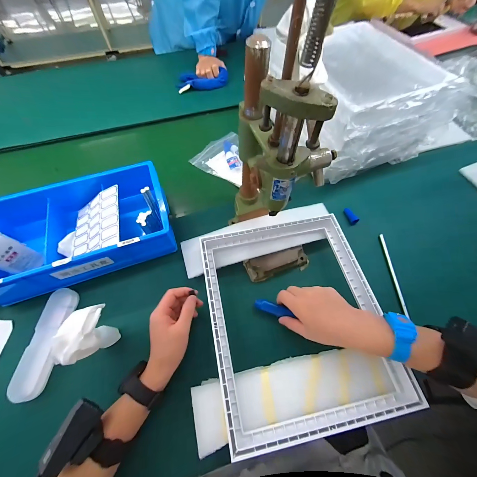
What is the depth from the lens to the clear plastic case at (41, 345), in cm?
39.9
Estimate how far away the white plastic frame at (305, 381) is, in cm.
39.6
